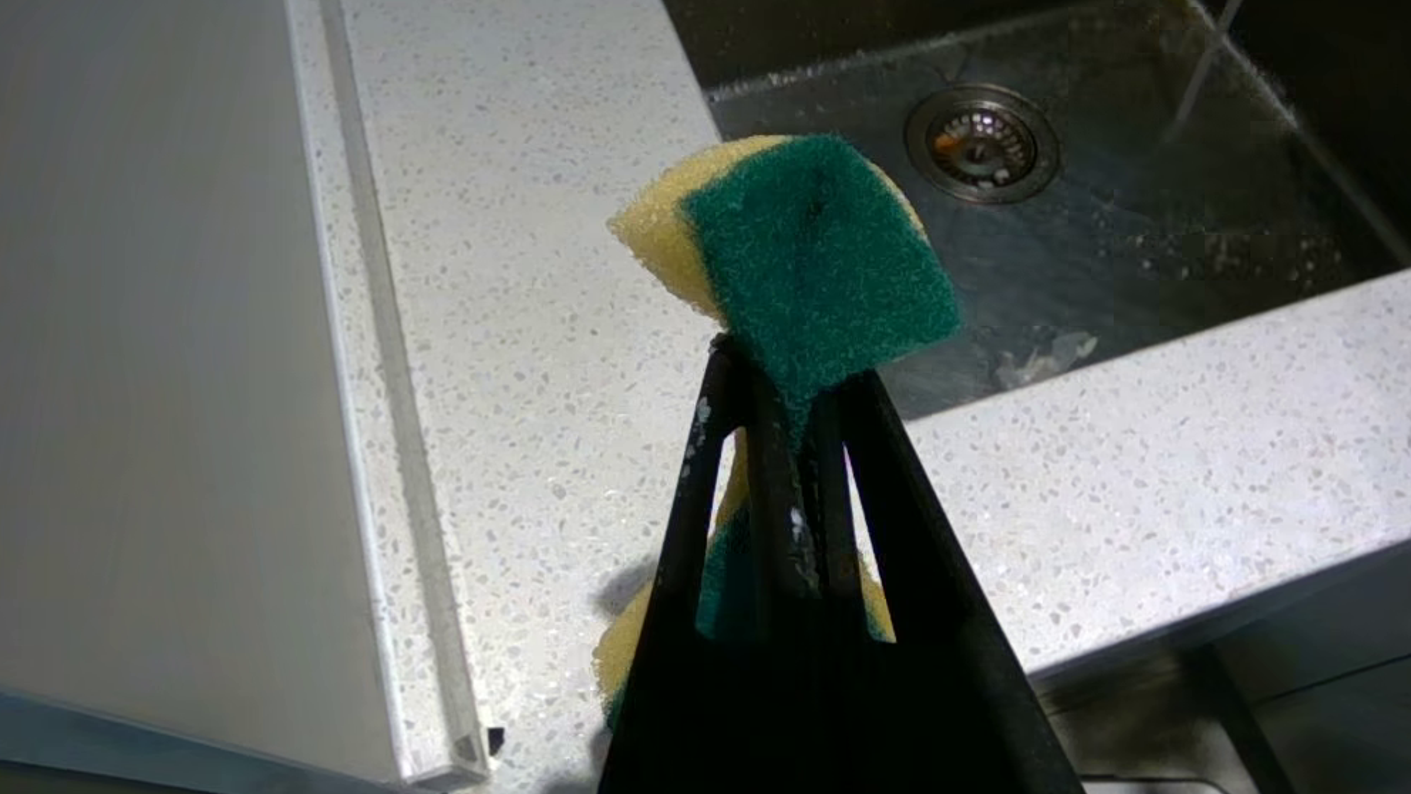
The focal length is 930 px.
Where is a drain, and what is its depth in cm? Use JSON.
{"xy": [979, 131], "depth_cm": 71.6}
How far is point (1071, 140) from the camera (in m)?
0.71
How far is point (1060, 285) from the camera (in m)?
0.65
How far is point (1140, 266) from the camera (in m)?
0.66
